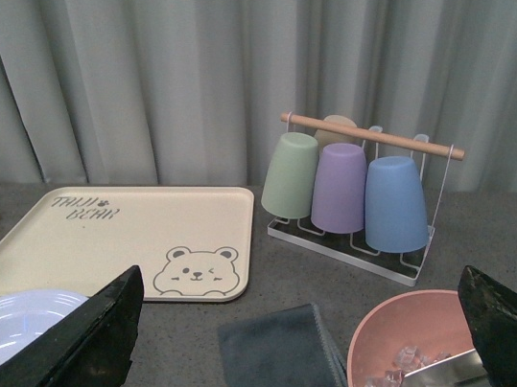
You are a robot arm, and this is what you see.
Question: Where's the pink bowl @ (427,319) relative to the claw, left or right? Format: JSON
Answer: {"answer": "right"}

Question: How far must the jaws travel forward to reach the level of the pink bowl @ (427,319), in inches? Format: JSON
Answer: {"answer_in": 7.3}

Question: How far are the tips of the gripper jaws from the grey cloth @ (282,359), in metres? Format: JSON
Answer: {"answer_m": 0.345}

